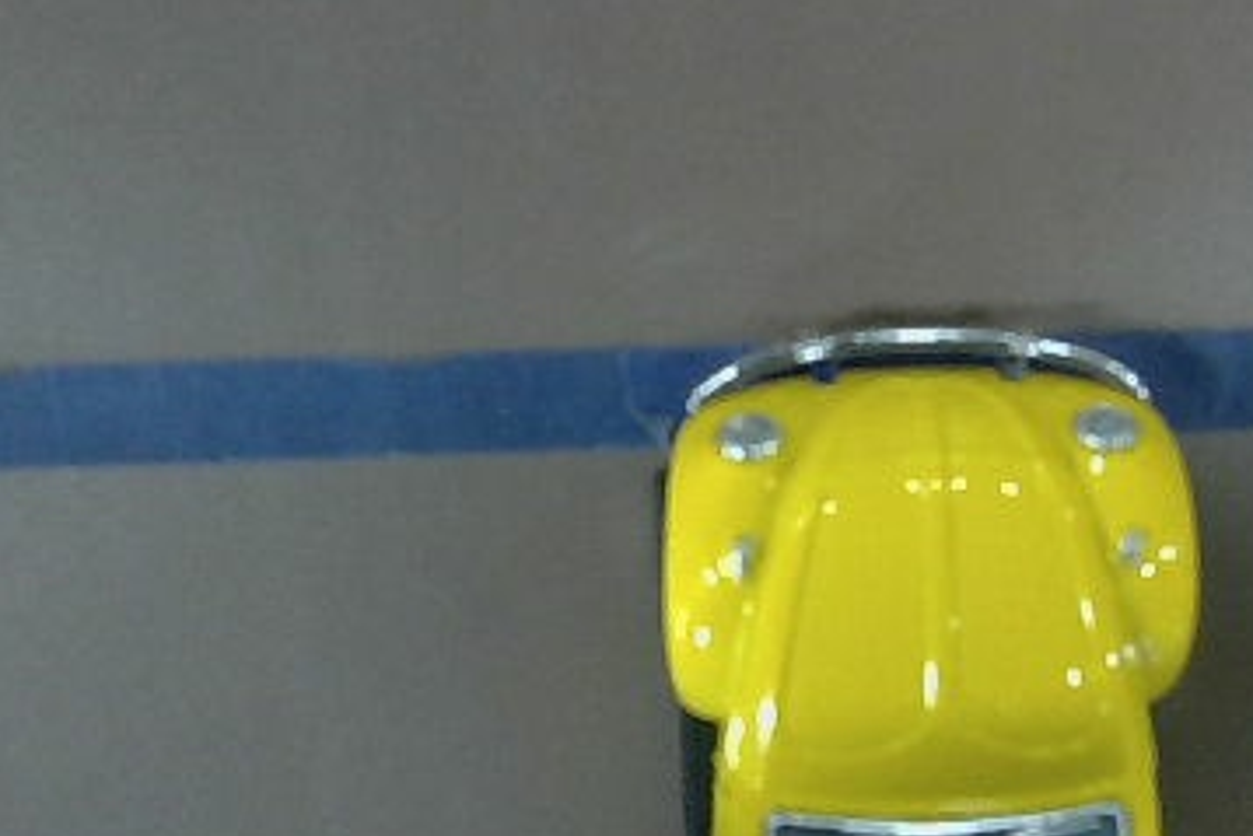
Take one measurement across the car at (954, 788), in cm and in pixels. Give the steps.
True span ≈ 3.9 cm
Endpoints: (708, 788), (1156, 788)
Span in pixels = 1156 − 708 = 448 px
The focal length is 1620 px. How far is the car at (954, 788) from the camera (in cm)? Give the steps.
Depth = focal length × true span / span in pixels = 1620 × 3.9 / 448 = 14.1 cm
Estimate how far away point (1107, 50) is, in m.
0.160
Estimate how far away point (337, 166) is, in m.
0.159
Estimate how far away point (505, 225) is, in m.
0.161
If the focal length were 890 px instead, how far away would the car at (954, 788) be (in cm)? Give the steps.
Depth = focal length × true span / span in pixels = 890 × 3.9 / 448 = 7.7 cm
